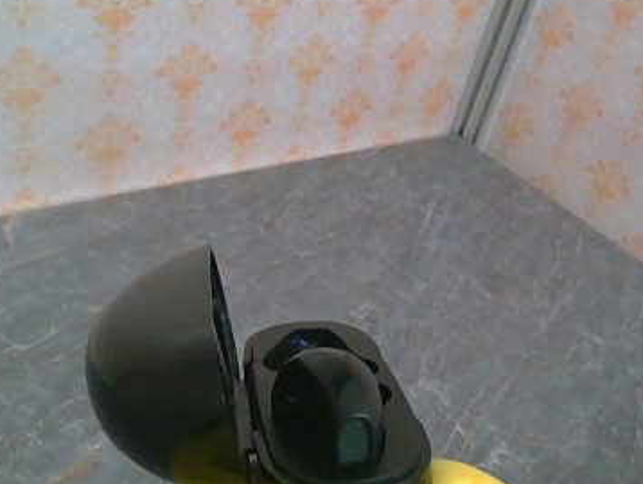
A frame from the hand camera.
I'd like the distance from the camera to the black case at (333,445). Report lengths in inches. 3.0 inches
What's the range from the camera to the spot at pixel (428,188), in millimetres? 762 millimetres
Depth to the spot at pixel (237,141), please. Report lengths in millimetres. 718 millimetres
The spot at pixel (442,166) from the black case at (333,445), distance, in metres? 0.756 metres
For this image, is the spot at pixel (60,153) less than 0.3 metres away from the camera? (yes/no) no
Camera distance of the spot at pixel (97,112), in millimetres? 602 millimetres
